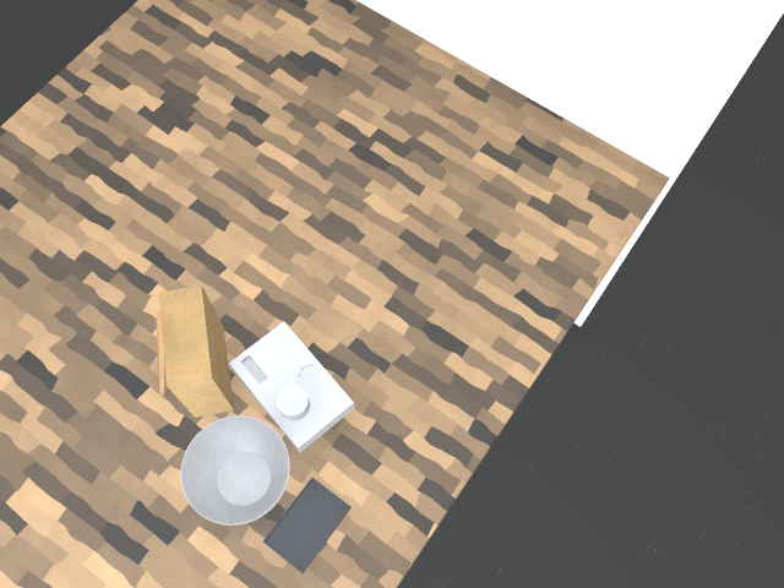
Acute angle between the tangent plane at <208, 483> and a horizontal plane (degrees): 55
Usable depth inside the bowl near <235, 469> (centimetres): 7.3
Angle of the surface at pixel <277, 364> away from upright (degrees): 90
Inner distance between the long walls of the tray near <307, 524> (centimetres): 6.9
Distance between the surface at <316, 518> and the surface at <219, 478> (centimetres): 15.7
